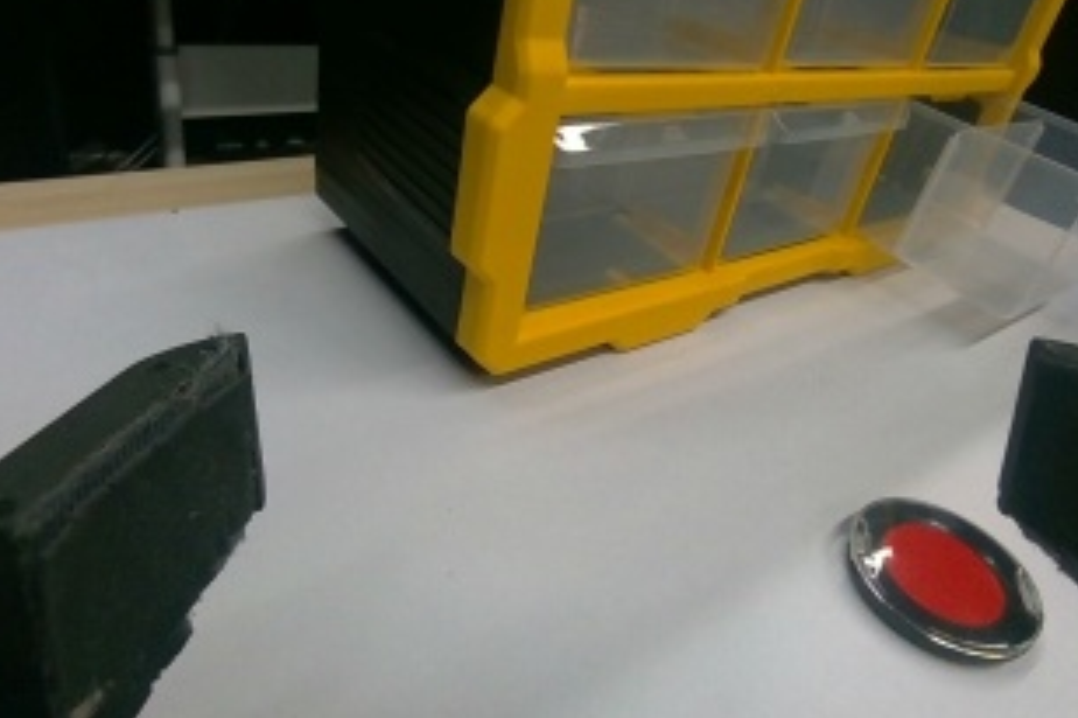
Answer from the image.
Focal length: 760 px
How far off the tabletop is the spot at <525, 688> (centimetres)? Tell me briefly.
Its height is 0.0 centimetres.
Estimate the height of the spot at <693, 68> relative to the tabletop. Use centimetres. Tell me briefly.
Its height is 12.4 centimetres.
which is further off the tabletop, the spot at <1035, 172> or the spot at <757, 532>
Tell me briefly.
It's the spot at <1035, 172>.
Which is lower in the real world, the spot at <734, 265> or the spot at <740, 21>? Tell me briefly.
The spot at <734, 265> is lower.
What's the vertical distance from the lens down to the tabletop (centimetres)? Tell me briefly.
The camera is at 19.2 centimetres.
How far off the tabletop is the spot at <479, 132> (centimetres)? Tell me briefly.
Its height is 10.8 centimetres.
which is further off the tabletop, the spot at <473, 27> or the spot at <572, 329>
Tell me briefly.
The spot at <473, 27> is higher.
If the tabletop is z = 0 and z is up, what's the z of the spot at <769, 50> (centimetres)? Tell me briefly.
Its height is 13.1 centimetres.
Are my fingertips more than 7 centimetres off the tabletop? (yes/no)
Yes
